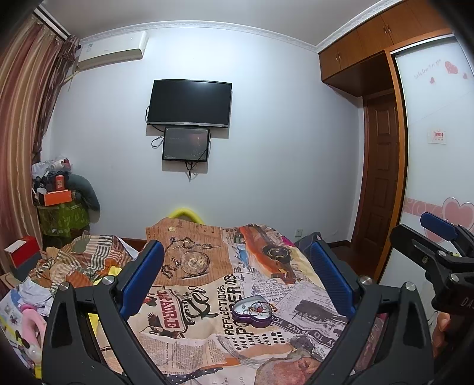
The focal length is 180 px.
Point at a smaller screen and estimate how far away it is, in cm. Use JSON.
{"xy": [186, 144], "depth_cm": 145.1}
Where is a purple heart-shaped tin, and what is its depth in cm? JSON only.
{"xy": [252, 311], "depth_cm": 37.9}
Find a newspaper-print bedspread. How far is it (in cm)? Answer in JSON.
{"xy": [207, 335], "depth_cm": 30.8}
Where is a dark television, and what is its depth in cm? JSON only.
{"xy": [190, 104], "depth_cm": 140.5}
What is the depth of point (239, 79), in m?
1.52
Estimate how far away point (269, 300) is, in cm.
45.2
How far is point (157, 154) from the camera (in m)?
1.48
